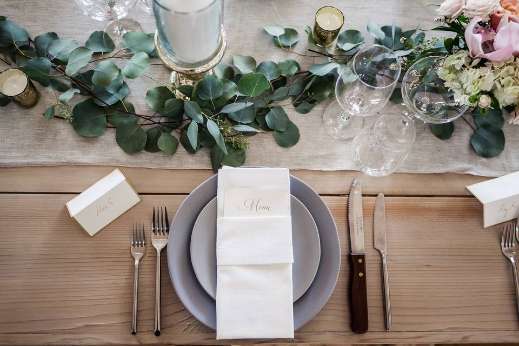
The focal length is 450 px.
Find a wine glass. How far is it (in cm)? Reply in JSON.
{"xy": [361, 90], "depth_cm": 69.7}
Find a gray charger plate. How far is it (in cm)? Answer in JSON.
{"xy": [198, 292], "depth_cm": 67.3}
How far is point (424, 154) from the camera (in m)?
0.80
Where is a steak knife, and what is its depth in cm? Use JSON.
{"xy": [357, 260], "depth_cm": 71.0}
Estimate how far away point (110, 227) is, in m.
0.72
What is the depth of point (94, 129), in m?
0.75
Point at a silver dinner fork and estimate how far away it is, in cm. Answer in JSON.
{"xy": [159, 245], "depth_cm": 70.1}
